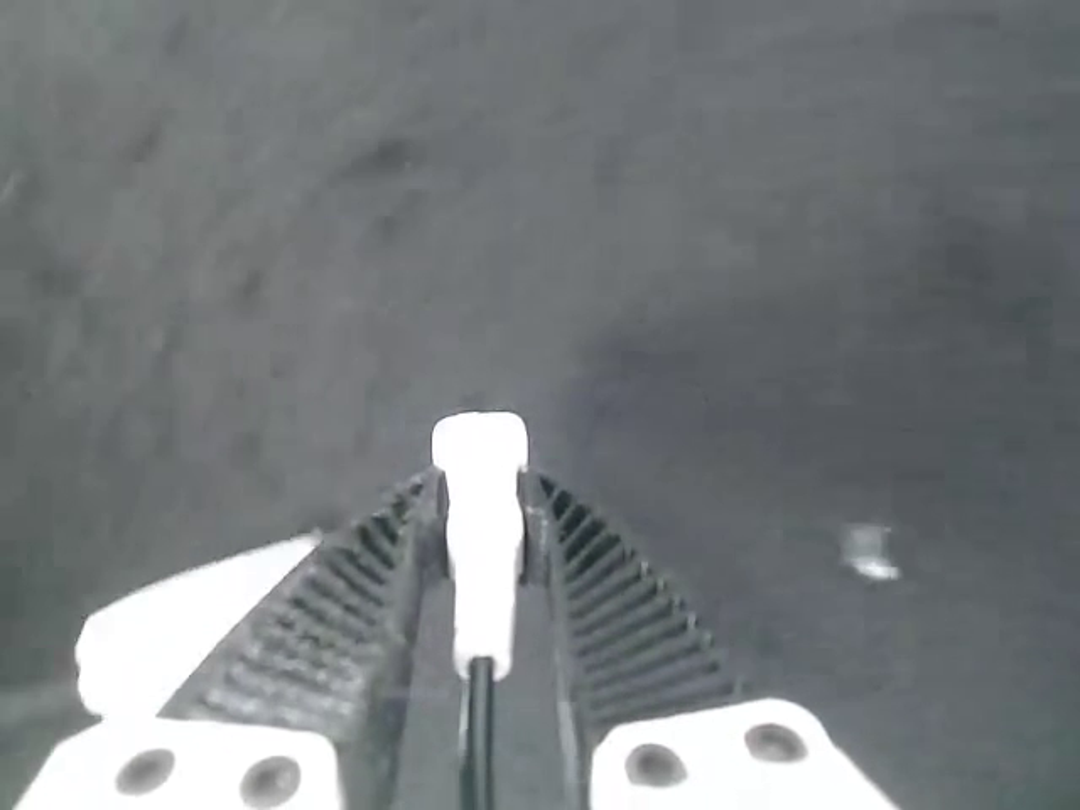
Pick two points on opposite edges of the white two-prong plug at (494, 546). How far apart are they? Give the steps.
Real size ≈ 1.2 cm
Edge pixels: (448, 546), (523, 546)
Size in pixels = 523 - 448 = 75 px
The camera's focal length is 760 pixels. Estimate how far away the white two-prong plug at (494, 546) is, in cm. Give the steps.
Depth = focal length * real size / size in pixels = 760 * 1.2 / 75 = 12.2 cm
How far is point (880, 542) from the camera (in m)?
0.156
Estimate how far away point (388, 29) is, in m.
0.161
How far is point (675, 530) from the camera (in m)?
0.159
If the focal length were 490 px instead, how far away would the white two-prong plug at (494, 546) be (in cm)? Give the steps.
Depth = focal length * real size / size in pixels = 490 * 1.2 / 75 = 7.8 cm
